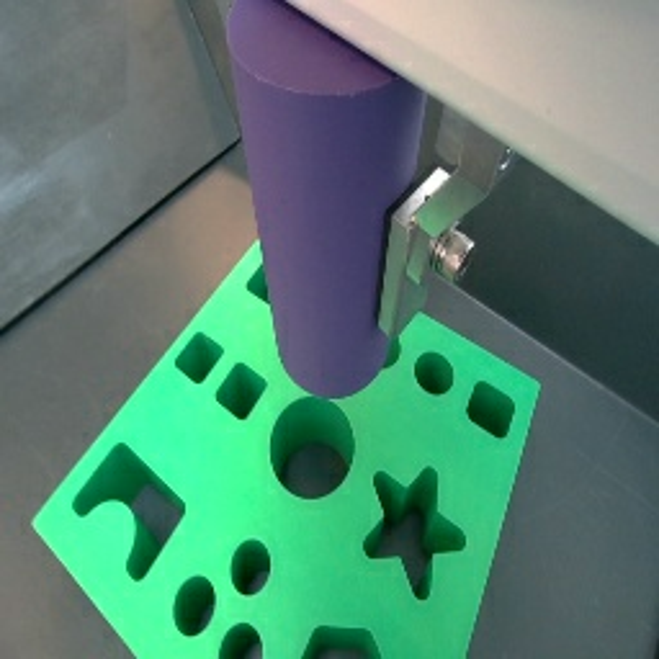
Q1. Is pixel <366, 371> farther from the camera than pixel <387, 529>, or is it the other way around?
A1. Pixel <387, 529>

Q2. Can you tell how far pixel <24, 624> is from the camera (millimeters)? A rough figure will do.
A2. About 251 millimetres

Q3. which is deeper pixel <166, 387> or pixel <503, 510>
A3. Pixel <166, 387>

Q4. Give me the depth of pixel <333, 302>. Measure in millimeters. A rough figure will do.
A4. About 125 millimetres

